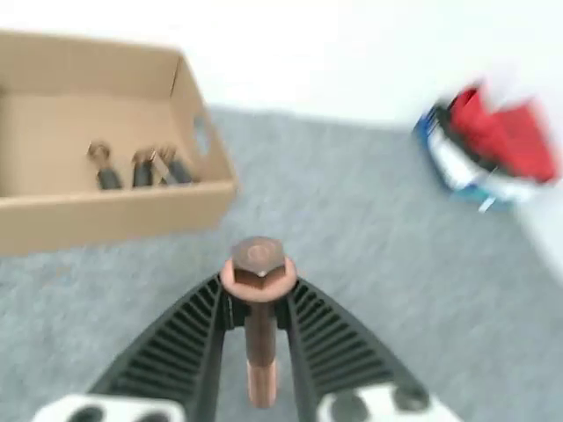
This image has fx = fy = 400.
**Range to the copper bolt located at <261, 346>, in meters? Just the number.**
0.123

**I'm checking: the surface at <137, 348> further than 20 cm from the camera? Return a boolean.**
false

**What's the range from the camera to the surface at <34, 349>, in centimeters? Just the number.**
27.7

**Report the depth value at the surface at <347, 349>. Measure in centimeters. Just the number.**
8.9

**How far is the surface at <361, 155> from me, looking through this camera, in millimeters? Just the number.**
581

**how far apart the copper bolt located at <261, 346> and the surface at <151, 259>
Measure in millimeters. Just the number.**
253

